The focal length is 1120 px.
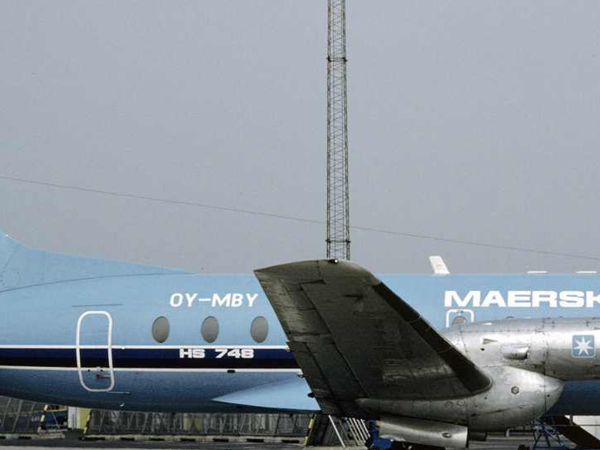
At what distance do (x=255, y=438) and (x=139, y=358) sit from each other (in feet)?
74.1

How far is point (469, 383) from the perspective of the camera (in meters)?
16.1

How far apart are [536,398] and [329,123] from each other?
40.6 m

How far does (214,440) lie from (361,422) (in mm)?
9573

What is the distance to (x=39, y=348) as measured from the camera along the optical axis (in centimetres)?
2021

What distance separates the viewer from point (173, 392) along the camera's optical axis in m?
20.0

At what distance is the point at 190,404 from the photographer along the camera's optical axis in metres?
20.1

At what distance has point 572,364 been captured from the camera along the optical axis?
16249 mm

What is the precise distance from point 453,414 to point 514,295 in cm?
352

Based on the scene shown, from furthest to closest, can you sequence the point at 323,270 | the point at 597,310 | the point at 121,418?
the point at 121,418, the point at 597,310, the point at 323,270

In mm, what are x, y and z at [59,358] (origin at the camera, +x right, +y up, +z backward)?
(-4243, -2384, -20155)

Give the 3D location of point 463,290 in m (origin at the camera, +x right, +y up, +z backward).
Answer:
(2.88, -1.16, -19.63)

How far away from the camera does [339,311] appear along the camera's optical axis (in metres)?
15.3

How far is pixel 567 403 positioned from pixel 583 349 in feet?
9.02

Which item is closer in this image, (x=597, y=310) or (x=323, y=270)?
(x=323, y=270)

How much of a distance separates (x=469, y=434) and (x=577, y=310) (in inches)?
144

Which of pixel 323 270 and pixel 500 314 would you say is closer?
pixel 323 270

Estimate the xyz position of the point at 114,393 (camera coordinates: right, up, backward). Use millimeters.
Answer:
(-3300, -3025, -20213)

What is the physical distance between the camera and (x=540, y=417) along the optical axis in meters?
17.4

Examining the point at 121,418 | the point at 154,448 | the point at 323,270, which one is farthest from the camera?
the point at 121,418

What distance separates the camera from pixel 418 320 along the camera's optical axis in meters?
15.1

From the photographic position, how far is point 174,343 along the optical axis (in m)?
19.9
